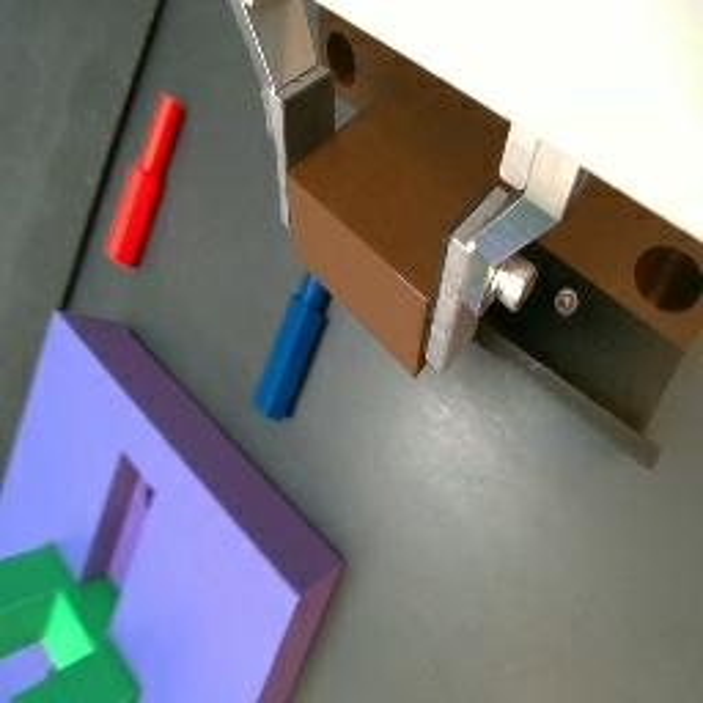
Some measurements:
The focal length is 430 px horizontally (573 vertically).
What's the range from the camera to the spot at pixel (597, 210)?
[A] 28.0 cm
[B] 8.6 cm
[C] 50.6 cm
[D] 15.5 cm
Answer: [D]
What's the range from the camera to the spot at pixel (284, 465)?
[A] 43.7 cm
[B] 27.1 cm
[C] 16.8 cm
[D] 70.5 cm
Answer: [B]
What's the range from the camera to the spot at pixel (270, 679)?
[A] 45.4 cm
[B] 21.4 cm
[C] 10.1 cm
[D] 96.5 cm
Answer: [B]
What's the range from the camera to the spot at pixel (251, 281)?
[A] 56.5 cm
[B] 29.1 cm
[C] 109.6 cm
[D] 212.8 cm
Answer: [B]
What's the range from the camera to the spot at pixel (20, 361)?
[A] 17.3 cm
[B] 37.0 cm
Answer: [B]
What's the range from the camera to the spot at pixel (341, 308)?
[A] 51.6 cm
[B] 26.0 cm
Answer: [B]
